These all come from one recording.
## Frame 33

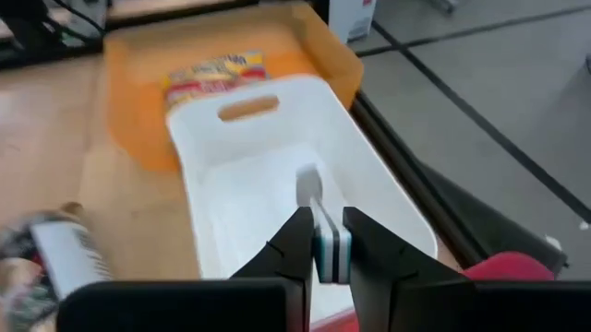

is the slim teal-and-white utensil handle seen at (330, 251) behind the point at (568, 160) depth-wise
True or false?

False.

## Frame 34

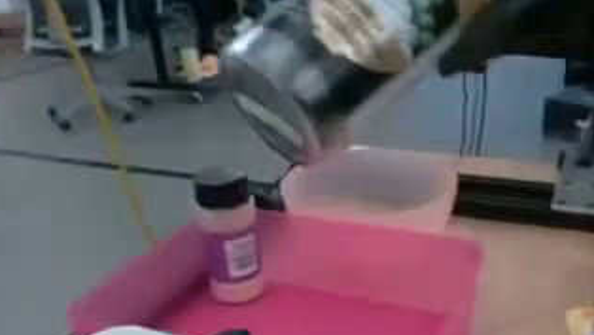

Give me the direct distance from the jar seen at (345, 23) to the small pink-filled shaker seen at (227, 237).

30.6 centimeters.

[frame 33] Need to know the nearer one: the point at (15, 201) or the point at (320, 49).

The point at (15, 201).

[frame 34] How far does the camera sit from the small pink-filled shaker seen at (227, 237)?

51.2 centimeters.

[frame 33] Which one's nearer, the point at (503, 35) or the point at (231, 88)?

The point at (231, 88).

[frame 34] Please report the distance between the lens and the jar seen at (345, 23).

23.6 centimeters.

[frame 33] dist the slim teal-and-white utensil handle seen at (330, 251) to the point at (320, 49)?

35.1 centimeters.

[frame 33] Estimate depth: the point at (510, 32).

215.7 centimeters.

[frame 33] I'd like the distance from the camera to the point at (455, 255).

24.7 centimeters.

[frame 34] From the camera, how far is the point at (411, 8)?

24.6 centimeters.

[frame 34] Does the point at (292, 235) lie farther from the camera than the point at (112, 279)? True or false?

True.

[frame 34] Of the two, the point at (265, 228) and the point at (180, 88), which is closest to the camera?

The point at (265, 228).

